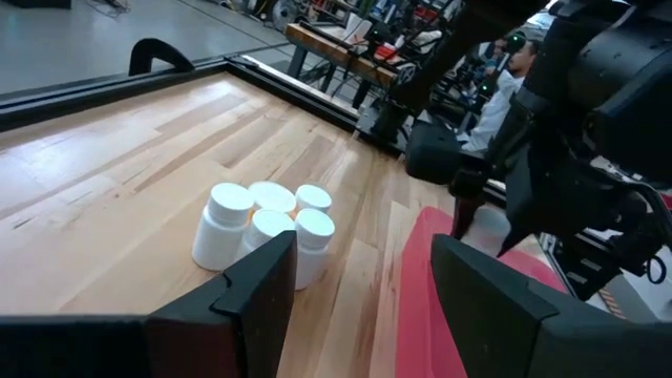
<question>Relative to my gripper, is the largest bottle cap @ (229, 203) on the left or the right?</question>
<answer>left</answer>
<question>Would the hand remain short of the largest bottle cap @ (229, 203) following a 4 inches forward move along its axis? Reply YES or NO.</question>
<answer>YES</answer>
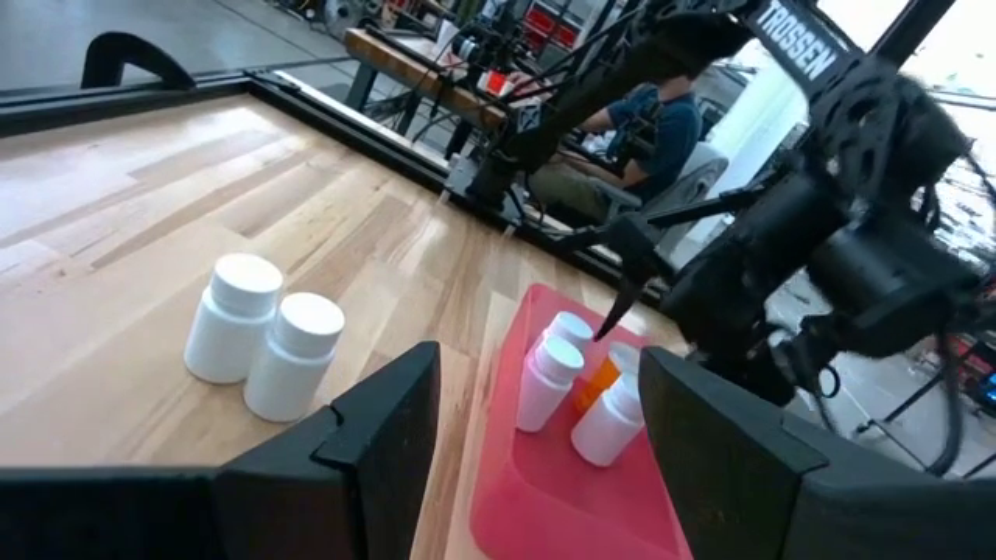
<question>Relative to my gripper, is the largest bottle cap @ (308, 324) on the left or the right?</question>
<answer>left</answer>
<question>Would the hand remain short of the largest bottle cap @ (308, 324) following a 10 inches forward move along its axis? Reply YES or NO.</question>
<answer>NO</answer>
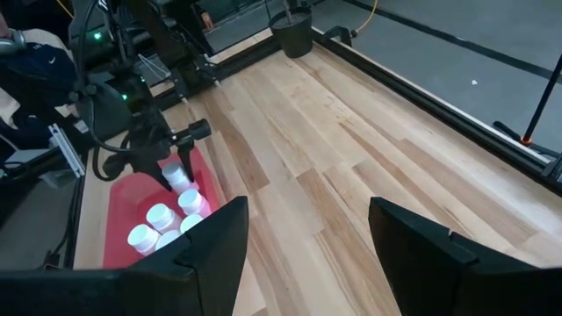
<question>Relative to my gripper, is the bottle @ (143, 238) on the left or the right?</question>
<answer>left</answer>
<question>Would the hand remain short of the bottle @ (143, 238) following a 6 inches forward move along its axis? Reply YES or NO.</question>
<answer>YES</answer>
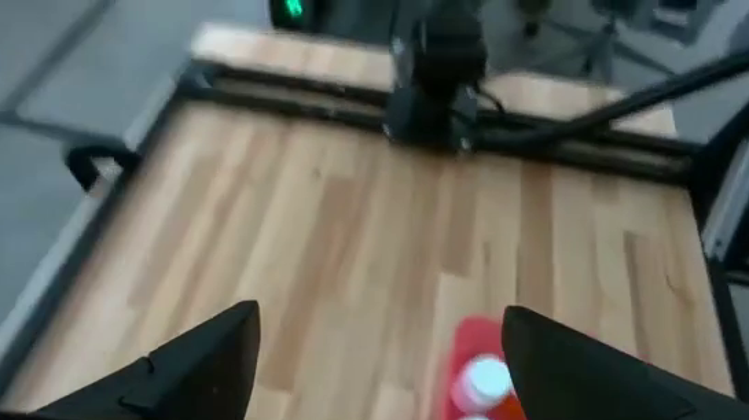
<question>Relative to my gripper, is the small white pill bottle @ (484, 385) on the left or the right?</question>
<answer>right</answer>
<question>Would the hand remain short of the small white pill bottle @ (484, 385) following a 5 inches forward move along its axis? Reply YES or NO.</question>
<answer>YES</answer>
